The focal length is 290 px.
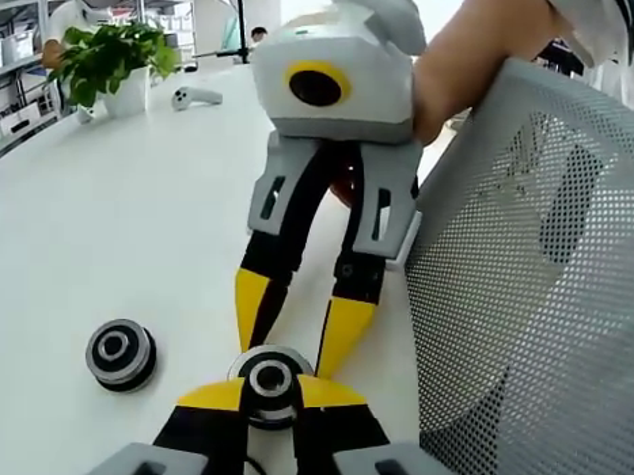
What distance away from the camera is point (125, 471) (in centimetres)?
3.8

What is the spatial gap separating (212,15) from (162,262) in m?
5.374

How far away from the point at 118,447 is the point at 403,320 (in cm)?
18.5

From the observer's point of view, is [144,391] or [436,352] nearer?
[144,391]

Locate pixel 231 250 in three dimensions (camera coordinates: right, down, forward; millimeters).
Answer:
(-66, 10, 215)

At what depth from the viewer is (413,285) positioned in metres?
0.222

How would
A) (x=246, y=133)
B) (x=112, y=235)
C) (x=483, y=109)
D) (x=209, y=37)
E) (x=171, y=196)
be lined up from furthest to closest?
(x=209, y=37) > (x=246, y=133) > (x=171, y=196) > (x=112, y=235) > (x=483, y=109)

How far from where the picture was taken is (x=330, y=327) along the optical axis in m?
0.130

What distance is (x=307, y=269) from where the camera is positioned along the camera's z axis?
0.674ft

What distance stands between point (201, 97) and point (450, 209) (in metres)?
0.612

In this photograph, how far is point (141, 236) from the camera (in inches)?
8.70

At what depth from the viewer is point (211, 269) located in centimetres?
19.8

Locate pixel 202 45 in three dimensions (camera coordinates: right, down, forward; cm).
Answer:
(-185.7, -339.1, 391.0)

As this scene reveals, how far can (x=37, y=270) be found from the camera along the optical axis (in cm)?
17.2

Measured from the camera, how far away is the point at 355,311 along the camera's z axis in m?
0.129

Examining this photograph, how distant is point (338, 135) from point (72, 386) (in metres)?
0.216

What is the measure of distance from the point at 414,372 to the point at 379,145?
12.7cm

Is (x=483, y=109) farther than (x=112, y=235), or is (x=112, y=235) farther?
(x=112, y=235)

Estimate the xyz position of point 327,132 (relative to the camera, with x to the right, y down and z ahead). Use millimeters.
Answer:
(6, -54, 142)

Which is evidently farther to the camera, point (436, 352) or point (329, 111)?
point (436, 352)

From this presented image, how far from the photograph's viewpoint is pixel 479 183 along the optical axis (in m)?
0.199

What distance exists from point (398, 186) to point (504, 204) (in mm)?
102

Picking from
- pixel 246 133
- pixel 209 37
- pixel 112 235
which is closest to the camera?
pixel 112 235
